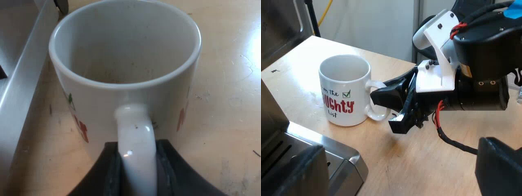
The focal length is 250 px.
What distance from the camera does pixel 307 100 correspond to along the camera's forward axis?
47.4 cm

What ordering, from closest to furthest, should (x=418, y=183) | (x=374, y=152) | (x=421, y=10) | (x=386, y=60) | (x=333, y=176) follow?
(x=333, y=176) < (x=418, y=183) < (x=374, y=152) < (x=386, y=60) < (x=421, y=10)

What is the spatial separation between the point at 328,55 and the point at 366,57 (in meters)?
0.092

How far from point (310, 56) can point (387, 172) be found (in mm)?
351

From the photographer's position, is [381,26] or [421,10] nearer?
[421,10]

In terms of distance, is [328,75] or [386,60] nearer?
[328,75]

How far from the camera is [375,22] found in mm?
1265

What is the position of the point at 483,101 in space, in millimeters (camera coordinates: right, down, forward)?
(100, -3, 282)

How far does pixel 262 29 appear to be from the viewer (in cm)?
16.0

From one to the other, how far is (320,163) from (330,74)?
312mm

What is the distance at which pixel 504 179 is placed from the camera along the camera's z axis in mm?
95

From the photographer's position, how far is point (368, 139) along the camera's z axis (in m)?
0.407

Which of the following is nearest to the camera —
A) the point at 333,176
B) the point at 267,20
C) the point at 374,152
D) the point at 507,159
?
the point at 507,159

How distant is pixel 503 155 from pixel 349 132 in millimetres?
344

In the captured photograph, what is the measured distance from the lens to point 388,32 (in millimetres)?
1272

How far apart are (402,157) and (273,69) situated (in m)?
0.357

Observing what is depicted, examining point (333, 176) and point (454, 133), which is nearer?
point (333, 176)

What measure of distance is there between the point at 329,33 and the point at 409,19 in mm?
536

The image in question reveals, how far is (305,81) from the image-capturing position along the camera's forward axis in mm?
515

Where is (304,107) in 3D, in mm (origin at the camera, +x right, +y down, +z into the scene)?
(-167, 7, 460)

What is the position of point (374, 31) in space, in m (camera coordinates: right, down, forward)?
(-0.109, -0.383, 1.308)

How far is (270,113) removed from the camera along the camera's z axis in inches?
13.01

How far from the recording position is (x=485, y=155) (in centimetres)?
11.0
